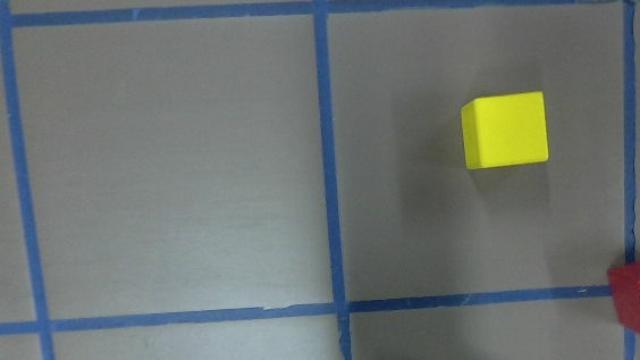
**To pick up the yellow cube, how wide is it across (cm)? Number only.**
6.2

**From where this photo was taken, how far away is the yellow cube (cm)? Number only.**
37.7

